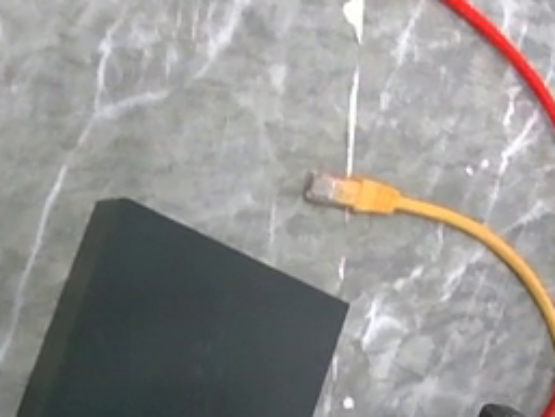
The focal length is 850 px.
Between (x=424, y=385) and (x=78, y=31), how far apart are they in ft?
0.683

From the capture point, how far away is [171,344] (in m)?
0.279

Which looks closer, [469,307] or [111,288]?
[111,288]

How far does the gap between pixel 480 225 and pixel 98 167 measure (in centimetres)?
18.5

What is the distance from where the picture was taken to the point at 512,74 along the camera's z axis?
0.409 meters

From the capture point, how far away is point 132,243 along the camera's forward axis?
27.3 centimetres

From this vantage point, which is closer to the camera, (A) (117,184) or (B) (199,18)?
(A) (117,184)

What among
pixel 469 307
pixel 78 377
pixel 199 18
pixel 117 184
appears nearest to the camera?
pixel 78 377

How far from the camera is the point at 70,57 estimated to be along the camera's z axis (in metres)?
0.291

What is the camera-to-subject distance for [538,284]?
0.411 m

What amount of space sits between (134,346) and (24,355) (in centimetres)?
3.8

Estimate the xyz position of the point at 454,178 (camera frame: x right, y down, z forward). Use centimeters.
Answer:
(8.0, -1.3, 38.7)

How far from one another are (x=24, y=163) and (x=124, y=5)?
66 mm

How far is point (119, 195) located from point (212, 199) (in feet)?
0.122

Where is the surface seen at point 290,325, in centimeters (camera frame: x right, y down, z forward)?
(0.5, 4.3, 30.6)

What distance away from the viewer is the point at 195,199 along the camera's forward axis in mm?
315

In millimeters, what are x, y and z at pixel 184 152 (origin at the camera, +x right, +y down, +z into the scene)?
(-34, -20, 313)

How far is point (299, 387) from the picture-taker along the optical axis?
0.307 m

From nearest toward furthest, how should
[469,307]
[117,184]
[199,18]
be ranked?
[117,184] → [199,18] → [469,307]

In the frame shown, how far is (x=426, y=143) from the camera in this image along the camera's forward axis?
14.88 inches

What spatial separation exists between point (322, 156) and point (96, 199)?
0.099 metres

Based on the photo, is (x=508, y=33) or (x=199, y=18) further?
(x=508, y=33)

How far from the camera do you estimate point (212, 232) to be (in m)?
0.318
